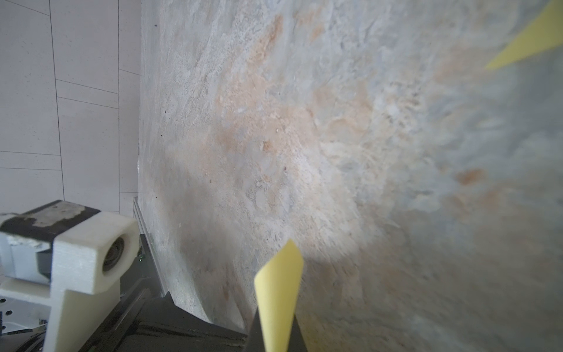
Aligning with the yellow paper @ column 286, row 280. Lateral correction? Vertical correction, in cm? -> Right by 0.5 centimetres, up by 1.9 centimetres
